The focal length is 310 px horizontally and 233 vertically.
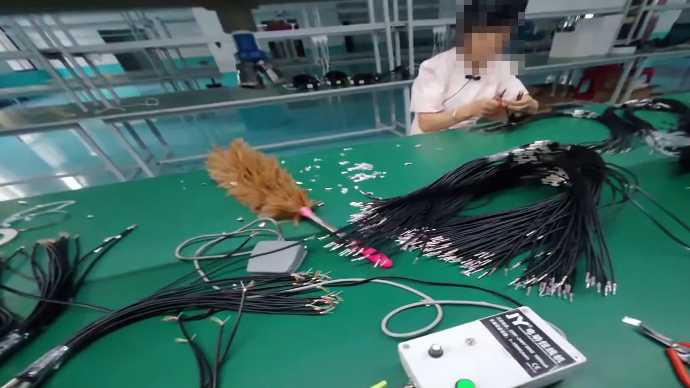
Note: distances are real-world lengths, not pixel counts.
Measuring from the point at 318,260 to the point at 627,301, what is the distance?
0.454 metres

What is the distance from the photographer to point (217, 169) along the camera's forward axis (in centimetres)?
90.2

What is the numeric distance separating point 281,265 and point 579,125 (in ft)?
3.980

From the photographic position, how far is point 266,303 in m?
0.424

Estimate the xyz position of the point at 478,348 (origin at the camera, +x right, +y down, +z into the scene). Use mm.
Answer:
(128, 197, 253)

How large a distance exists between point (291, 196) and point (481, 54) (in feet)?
2.990

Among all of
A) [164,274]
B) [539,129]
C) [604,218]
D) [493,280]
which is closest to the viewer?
[493,280]

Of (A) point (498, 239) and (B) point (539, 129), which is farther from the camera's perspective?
(B) point (539, 129)

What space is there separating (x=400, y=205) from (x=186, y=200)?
1.785ft

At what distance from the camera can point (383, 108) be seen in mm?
3542

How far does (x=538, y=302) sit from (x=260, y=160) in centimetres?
72.1

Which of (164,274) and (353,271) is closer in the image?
(353,271)

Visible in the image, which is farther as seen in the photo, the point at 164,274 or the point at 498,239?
the point at 164,274

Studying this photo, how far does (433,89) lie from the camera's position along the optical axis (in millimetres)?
1245

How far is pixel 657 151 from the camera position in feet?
2.577

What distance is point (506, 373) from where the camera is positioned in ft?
0.728

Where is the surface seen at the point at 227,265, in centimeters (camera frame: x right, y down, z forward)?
(-19.4, 15.9, 53.0)

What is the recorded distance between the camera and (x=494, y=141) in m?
1.086

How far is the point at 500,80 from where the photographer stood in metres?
1.304

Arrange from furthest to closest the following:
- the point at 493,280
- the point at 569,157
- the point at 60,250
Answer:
1. the point at 60,250
2. the point at 569,157
3. the point at 493,280

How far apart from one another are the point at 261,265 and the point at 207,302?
10.3 cm

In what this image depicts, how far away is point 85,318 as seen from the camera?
46.3cm

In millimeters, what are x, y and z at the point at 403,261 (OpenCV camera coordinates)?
(92, 142, 476)
